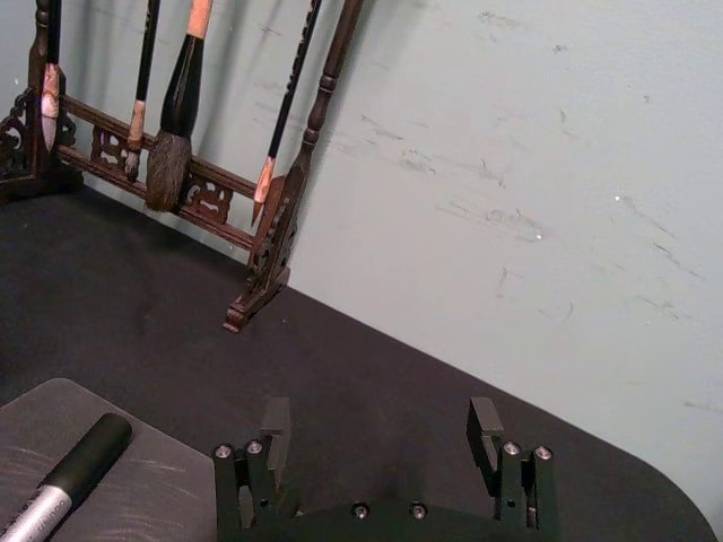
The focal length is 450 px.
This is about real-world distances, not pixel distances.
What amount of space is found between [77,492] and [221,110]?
1.067ft

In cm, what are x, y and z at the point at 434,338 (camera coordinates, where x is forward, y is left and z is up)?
(42.7, -7.3, -6.4)

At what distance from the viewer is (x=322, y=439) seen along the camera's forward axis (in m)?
0.30

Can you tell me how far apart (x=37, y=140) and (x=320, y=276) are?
284mm

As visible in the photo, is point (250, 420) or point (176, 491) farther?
point (250, 420)

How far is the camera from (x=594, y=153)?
334 millimetres

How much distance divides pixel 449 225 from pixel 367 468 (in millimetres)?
208

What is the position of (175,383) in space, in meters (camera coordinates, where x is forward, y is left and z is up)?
(0.298, 0.123, -0.075)

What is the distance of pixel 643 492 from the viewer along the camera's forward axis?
1.198 feet

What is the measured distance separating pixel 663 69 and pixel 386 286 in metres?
0.27

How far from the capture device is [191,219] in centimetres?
39.1

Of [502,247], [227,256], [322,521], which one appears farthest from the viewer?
[227,256]

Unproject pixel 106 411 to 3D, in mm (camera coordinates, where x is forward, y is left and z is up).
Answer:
(262, 149, -83)

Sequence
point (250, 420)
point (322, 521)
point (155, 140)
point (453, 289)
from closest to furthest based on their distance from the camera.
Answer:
point (322, 521) < point (250, 420) < point (155, 140) < point (453, 289)

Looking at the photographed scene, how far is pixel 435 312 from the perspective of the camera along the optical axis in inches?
16.48

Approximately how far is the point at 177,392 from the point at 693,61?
409mm

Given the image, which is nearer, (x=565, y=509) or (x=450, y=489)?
(x=450, y=489)

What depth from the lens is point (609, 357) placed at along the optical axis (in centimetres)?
38.6

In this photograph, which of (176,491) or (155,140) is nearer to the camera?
(176,491)

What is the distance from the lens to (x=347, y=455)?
0.967 feet

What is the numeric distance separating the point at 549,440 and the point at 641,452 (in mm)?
99

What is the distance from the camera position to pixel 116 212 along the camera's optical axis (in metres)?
0.46

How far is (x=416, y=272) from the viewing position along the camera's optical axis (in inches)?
16.20
